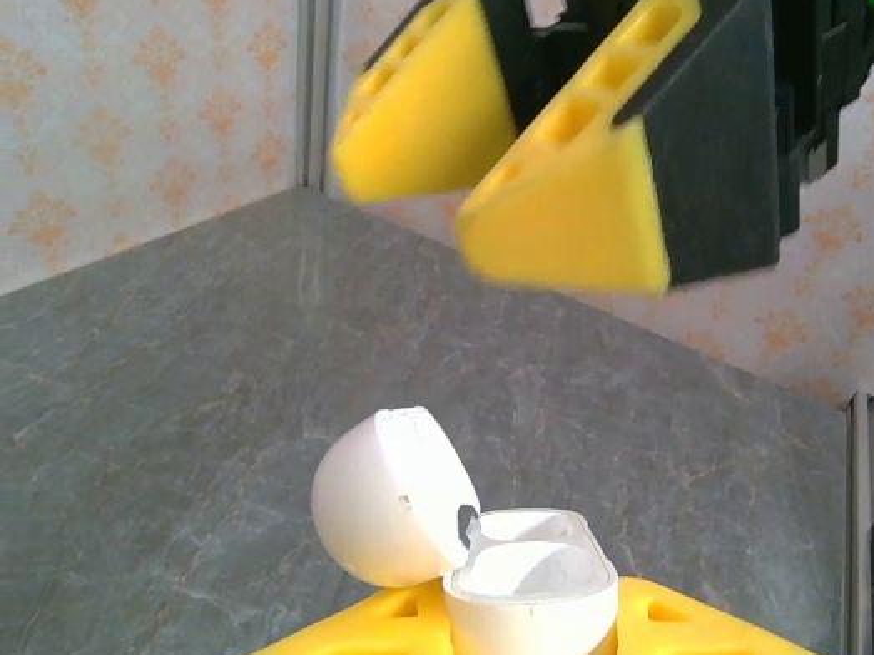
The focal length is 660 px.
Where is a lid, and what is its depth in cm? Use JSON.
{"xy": [393, 495], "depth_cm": 7.1}
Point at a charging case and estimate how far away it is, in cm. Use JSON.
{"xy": [528, 637], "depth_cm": 6.9}
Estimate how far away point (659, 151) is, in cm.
11.0
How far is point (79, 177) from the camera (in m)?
0.592
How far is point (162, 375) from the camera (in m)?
0.507
